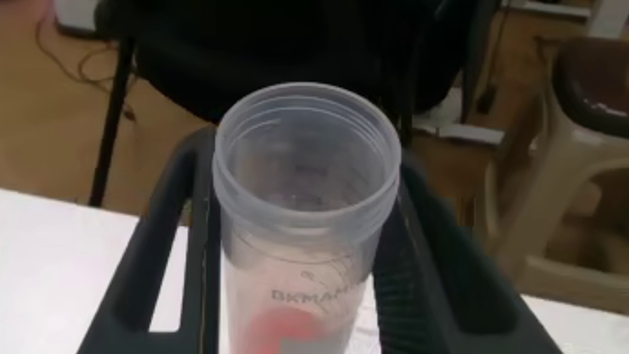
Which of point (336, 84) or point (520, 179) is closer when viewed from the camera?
point (336, 84)

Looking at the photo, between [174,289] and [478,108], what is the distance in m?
1.633

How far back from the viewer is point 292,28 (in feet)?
2.736

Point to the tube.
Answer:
(301,276)

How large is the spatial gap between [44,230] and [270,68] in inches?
22.89

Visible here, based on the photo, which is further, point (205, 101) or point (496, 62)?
point (496, 62)

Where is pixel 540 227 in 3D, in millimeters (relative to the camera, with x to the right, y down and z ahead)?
(401, 90, 1112)

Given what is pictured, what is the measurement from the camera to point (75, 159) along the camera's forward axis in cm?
148.0

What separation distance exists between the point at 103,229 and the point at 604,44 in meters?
1.072

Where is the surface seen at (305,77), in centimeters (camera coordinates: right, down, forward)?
(-1.6, -14.6, 87.6)

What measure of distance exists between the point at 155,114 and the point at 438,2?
1022mm

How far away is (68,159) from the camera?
1477mm

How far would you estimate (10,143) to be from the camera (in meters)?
1.505

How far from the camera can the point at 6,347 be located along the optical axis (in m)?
0.290

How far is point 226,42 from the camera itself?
899 millimetres

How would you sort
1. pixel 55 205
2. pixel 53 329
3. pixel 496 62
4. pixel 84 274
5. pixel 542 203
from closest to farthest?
1. pixel 53 329
2. pixel 84 274
3. pixel 55 205
4. pixel 542 203
5. pixel 496 62

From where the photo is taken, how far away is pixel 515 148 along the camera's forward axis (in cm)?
132.4

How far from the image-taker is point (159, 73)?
0.994 metres
